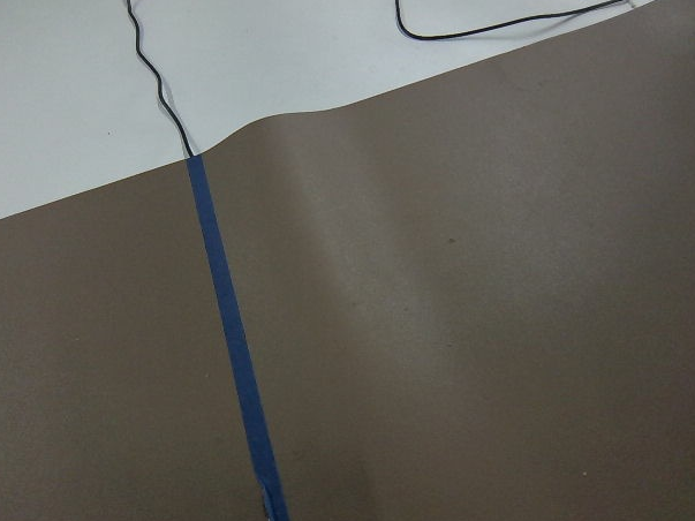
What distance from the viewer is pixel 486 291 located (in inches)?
10.42

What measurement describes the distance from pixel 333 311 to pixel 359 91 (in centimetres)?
28.5

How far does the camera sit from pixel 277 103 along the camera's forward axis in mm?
492

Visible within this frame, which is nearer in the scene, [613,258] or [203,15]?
[613,258]

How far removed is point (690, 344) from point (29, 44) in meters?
0.67

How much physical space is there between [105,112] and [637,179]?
45.9 cm

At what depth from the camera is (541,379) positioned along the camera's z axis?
0.24 meters

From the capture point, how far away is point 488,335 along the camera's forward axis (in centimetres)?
25.3

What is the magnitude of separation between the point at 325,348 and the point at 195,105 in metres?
0.34

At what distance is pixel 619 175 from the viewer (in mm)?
289

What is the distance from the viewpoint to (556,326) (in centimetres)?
25.2

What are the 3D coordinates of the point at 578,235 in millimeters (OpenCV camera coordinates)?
(117, -13, 274)

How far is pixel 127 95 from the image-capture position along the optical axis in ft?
1.71

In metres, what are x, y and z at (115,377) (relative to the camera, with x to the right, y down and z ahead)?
(-0.115, 0.058, 0.264)

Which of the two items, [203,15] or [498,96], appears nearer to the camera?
[498,96]

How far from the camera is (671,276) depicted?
10.16 inches

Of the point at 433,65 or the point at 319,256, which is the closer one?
the point at 319,256

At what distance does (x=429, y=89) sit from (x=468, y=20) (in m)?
0.23

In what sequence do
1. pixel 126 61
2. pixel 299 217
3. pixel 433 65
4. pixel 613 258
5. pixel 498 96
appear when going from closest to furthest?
pixel 613 258 < pixel 299 217 < pixel 498 96 < pixel 433 65 < pixel 126 61

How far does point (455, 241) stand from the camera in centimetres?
28.0

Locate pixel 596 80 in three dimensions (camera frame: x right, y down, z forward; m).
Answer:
(0.150, -0.108, 0.324)

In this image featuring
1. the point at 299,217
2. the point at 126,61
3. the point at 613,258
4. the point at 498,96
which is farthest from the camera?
the point at 126,61

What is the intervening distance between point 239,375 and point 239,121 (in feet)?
0.97
